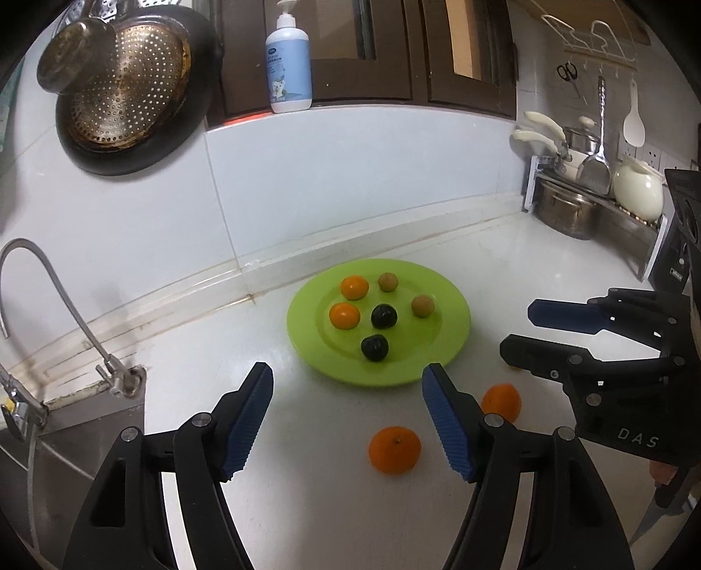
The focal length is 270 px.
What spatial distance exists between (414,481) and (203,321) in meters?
0.342

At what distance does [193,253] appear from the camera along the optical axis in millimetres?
328

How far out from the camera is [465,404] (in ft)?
0.265

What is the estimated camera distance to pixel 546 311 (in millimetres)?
140

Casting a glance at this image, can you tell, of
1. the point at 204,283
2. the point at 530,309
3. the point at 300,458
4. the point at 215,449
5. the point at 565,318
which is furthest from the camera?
the point at 204,283

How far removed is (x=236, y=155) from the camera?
286mm

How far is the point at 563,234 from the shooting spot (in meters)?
0.502

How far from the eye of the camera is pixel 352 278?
1.140ft

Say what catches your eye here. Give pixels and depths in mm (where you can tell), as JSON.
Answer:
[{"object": "green plate", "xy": [451, 324], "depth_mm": 296}, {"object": "soap bottle", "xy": [288, 56]}, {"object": "orange", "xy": [394, 450], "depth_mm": 175}, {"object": "strainer", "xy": [127, 97]}]

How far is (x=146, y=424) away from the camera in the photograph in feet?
0.724

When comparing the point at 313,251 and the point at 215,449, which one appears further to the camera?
the point at 313,251

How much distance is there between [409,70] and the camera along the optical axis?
365 mm

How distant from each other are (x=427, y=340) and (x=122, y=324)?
0.434m

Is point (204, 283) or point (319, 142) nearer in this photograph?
point (319, 142)

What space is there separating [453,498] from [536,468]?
0.156 meters

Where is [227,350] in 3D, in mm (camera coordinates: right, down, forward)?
(-150, 66, 310)

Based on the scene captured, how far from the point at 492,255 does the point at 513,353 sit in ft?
1.214

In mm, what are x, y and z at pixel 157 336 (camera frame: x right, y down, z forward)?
(-294, 59, 337)
